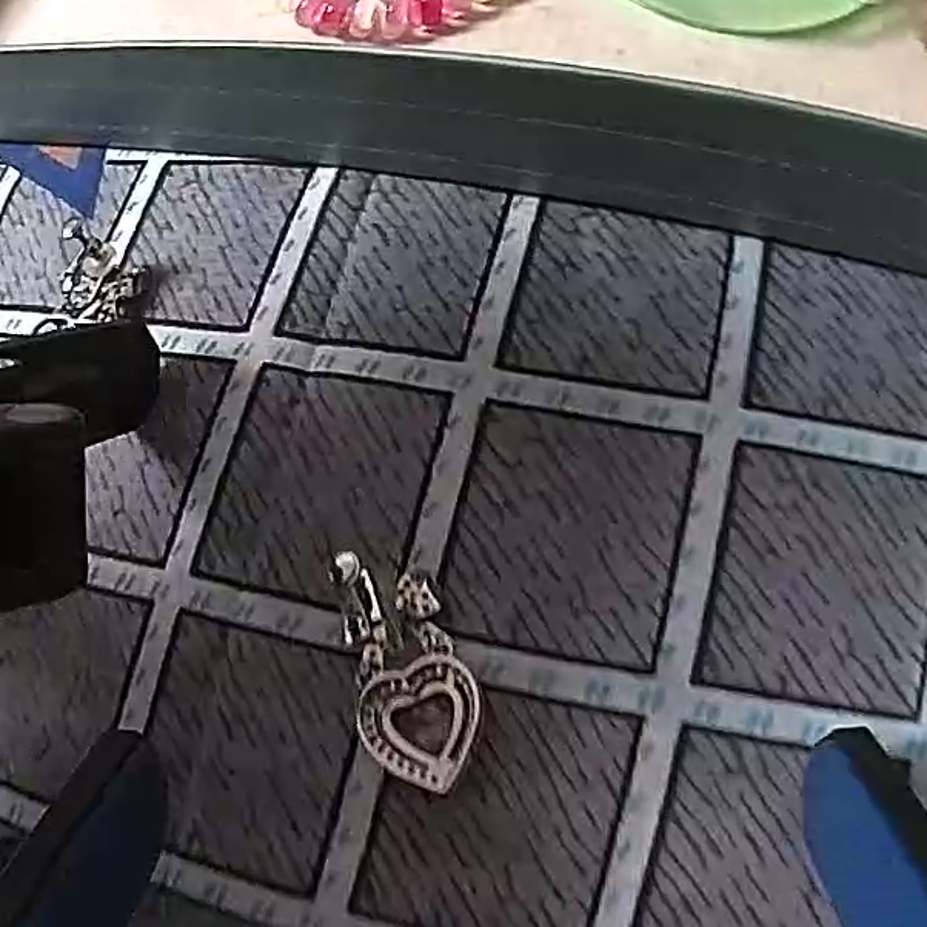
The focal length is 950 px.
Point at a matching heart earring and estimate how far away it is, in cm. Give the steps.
Pixel: (416, 710)
Edges: (398, 580), (429, 790)
Span in pixels = √((429 - 398)² + (790 - 580)²) = 212 px
Physical span ≈ 3.1 cm
Distance from the camera = focal length × physical span / span in pixels = 950 × 3.1 / 212 = 13.9 cm
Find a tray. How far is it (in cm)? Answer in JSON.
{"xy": [6, 16], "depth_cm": 20.3}
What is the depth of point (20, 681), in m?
0.14
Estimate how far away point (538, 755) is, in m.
0.13
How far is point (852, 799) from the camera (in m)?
0.10
